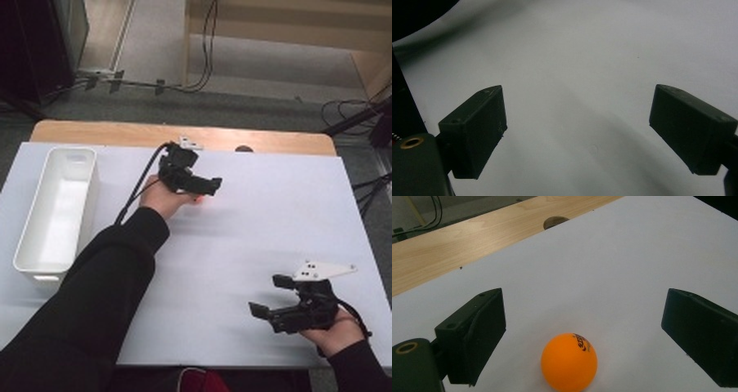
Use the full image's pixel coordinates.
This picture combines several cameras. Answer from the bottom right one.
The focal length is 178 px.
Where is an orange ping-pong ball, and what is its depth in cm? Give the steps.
Location: (569, 361)
Edge pixels: (541, 362), (597, 362)
Span in the image = 597 − 541 = 56 px
Real span ≈ 3.9 cm
Distance from the camera = focal length × real span / span in the image = 178 × 3.9 / 56 = 12.4 cm
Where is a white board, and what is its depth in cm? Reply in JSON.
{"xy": [638, 257], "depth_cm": 22.5}
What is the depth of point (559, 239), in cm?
22.9
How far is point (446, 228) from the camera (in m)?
0.25
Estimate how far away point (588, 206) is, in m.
0.32
